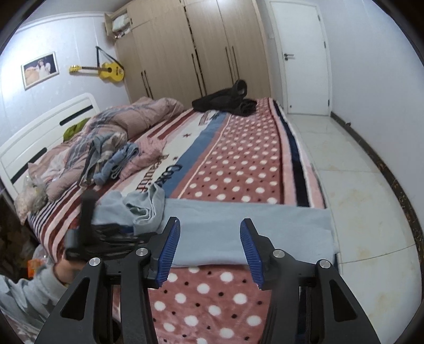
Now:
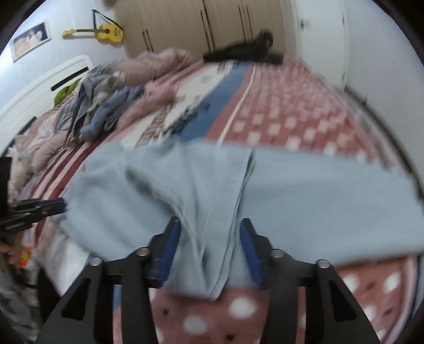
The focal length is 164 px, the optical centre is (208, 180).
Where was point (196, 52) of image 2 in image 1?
[188, 94]
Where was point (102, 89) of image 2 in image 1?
[108, 147]
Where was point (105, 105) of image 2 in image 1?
[110, 161]
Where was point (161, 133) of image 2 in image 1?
[149, 187]
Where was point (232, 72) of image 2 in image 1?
[209, 127]
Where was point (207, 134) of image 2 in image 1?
[172, 192]
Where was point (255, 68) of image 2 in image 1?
[228, 122]
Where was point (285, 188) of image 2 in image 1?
[202, 225]
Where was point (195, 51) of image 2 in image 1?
[187, 94]
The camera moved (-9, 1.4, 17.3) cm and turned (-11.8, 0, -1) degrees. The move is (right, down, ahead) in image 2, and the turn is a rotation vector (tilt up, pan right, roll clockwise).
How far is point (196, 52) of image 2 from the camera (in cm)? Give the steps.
Same point in image 1: (188, 94)
Lens distortion: too large to triangulate
Depth by eye ≈ 151.9 cm
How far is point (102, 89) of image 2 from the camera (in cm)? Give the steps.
Same point in image 1: (108, 147)
Lens distortion: too large to triangulate
Depth by eye ≈ 34.0 cm
